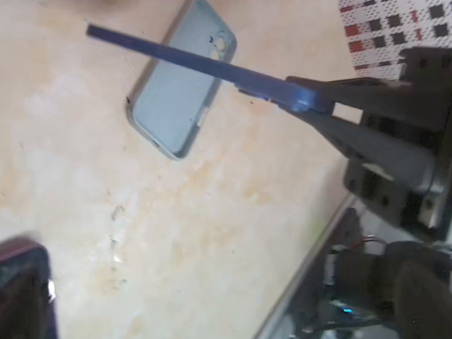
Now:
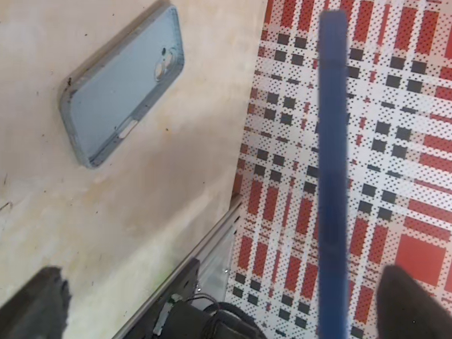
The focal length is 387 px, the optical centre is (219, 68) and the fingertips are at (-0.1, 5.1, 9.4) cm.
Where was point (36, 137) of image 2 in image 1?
[119, 151]
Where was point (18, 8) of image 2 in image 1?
[58, 65]
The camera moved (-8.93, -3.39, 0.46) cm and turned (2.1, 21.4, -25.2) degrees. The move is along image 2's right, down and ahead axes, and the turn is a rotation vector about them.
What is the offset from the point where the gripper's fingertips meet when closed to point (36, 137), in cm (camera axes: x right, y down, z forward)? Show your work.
Same point in image 1: (119, 151)
Lens distortion: small
Corrected for the turn = (119, 151) rotated by (-2.1, -21.4, 25.2) degrees = (-96, 87)
Parallax in x = -96 - 36 = -132 px
Pixels from centre = -96 - 219 = -315 px
Depth = (focal length * move right - pixels from centre * move ahead) / parallax = (387 * (-8.93) - (-315) * 0.46) / (-132) = (-3455.91 - (-144.9)) / (-132) = -3311.01 / (-132) = 25.1 cm
Right of the camera: about -12.0 cm
Down from the camera: about 4.2 cm
From the fingertips = (right, down, depth) - fingertips = (-12.0, 4.2, 25.1) - (-0.1, 5.1, 9.4) = (-11.9, -0.9, 15.7) cm
Would closing now pinch that exact spot? no
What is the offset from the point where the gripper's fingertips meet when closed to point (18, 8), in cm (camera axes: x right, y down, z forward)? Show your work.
Same point in image 1: (58, 65)
Lens distortion: small
Corrected for the turn = (58, 65) rotated by (-2.1, -21.4, 25.2) degrees = (-128, -44)
Parallax in x = -128 - 18 = -146 px
Pixels from centre = -128 - 219 = -347 px
Depth = (focal length * move right - pixels from centre * move ahead) / parallax = (387 * (-8.93) - (-347) * 0.46) / (-146) = (-3455.91 - (-159.62)) / (-146) = -3296.29 / (-146) = 22.6 cm
Right of the camera: about -11.8 cm
Down from the camera: about -3.3 cm
From the fingertips = (right, down, depth) - fingertips = (-11.8, -3.3, 22.6) - (-0.1, 5.1, 9.4) = (-11.7, -8.4, 13.2) cm
Would closing now pinch that exact spot? no
